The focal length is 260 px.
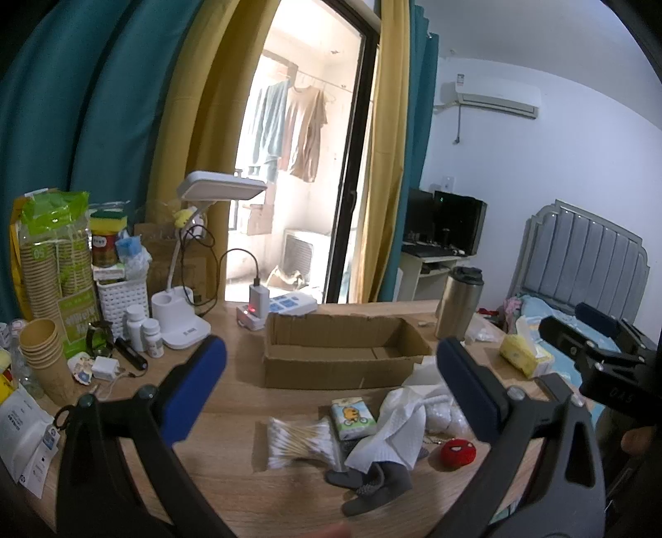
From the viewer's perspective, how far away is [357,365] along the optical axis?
1.092 ft

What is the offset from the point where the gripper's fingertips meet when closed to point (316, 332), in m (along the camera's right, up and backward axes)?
(-0.024, -0.082, -0.316)

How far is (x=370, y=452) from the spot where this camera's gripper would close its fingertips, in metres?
0.19

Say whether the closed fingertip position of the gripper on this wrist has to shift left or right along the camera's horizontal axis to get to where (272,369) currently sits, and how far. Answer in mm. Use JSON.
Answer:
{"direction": "left", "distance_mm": 77}

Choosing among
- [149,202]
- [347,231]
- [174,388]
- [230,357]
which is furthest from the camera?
[347,231]

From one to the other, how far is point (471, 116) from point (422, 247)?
1.47 m

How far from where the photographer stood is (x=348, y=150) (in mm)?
1262

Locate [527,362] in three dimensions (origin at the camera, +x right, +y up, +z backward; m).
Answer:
(0.405, -0.195, -0.374)

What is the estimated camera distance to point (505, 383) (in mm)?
369

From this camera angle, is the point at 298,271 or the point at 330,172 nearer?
the point at 330,172

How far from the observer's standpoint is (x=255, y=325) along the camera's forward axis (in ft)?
1.57

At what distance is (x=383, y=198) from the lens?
3.629 ft

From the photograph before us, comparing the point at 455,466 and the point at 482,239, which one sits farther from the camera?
the point at 482,239

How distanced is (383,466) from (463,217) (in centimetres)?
193.6

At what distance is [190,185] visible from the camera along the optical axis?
0.24 metres

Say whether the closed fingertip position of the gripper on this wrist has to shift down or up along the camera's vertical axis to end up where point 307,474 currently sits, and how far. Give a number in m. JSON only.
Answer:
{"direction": "down", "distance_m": 0.196}

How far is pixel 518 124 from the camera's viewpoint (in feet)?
4.96

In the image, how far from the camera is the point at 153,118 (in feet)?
1.46

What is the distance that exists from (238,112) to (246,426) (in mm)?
659

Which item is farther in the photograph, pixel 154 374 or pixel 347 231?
pixel 347 231

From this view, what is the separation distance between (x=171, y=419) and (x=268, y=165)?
167.5cm

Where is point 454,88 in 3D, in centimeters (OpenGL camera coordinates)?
(117.1, 168.0, -172.7)

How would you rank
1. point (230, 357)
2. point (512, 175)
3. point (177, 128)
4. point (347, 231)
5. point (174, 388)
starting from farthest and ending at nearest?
point (512, 175), point (347, 231), point (177, 128), point (230, 357), point (174, 388)

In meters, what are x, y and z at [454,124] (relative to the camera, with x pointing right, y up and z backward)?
(1.167, 1.327, -1.876)

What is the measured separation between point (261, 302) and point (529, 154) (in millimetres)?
2375

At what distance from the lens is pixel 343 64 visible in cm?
151.7

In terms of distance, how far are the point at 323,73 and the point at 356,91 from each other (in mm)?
762
